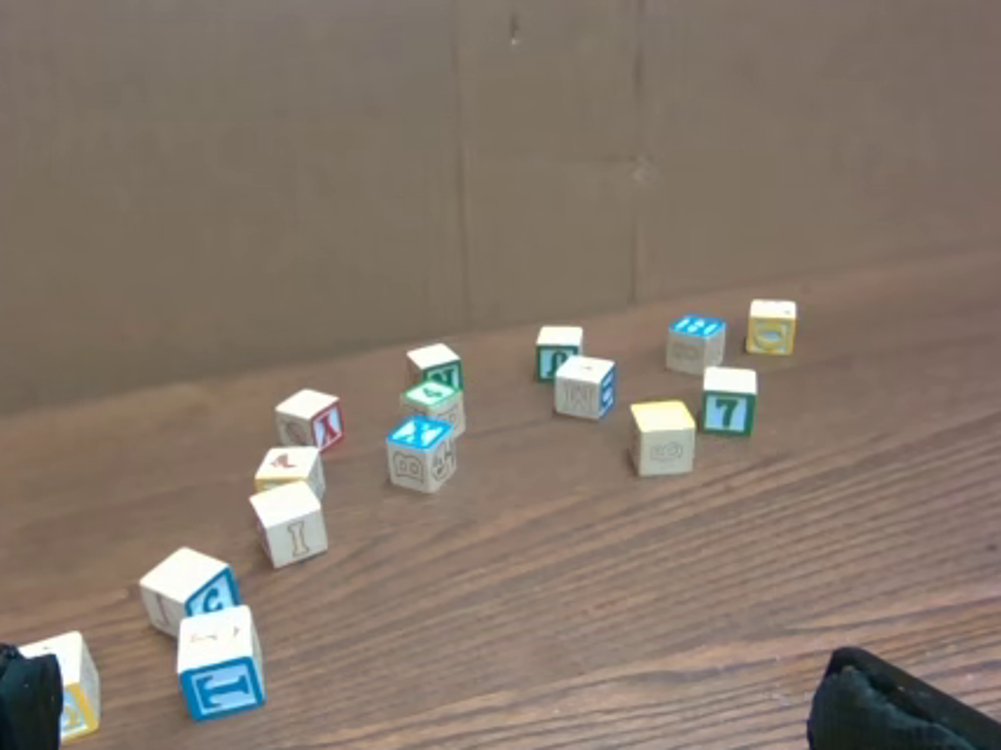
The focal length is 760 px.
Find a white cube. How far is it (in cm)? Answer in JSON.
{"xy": [291, 515], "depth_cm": 38.4}
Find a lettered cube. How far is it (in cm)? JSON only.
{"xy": [223, 685], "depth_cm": 30.5}
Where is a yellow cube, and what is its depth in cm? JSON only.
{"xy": [772, 314], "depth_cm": 54.0}
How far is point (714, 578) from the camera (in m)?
0.354
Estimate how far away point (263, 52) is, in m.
0.534
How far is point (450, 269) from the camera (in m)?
0.627
